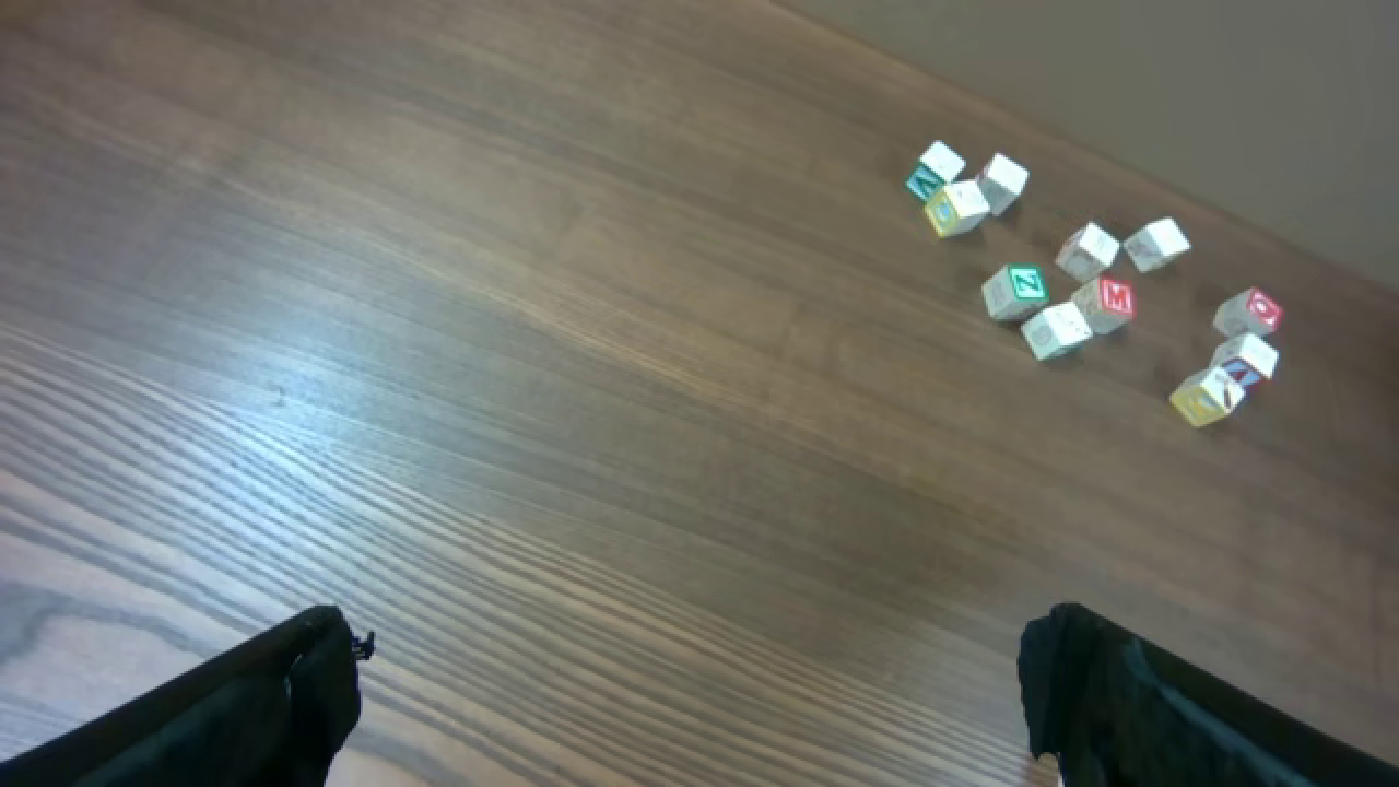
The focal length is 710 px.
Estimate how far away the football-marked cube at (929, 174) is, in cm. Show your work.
Actual size ≈ 4.2 cm
Opposite edges: (913, 191), (953, 151)
Apparent size = √((953 - 913)² + (191 - 151)²) = 57 px
Distance from the camera = focal length · actual size / apparent size = 710 · 4.2 / 57 = 52.3 cm
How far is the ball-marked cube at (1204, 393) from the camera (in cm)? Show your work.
Actual size ≈ 3.7 cm
Opposite edges: (1189, 378), (1227, 416)
Apparent size = √((1227 - 1189)² + (416 - 378)²) = 54 px
Distance from the camera = focal length · actual size / apparent size = 710 · 3.7 / 54 = 48.6 cm
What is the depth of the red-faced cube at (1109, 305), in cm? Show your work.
Actual size ≈ 4.0 cm
Opposite edges: (1094, 282), (1123, 325)
Apparent size = √((1123 - 1094)² + (325 - 282)²) = 52 px
Distance from the camera = focal length · actual size / apparent size = 710 · 4.0 / 52 = 54.6 cm
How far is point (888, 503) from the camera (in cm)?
45.6
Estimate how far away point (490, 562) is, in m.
0.386
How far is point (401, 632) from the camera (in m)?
0.363
